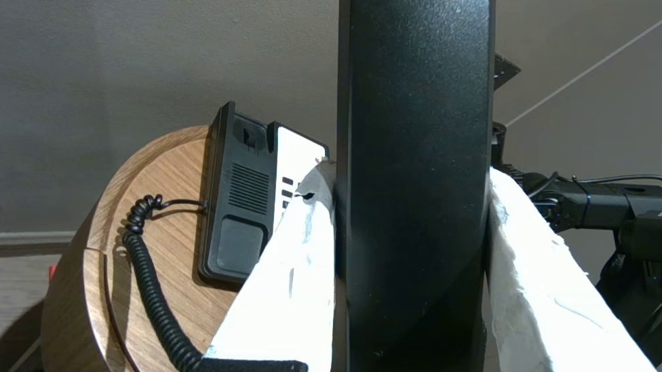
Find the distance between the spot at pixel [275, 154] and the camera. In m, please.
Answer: 0.545
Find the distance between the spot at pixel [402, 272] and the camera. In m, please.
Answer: 0.117
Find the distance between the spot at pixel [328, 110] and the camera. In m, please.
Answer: 0.771
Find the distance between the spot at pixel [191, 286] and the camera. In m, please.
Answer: 0.452
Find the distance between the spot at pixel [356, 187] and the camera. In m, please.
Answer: 0.115
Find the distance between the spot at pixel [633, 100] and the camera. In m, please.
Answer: 0.870
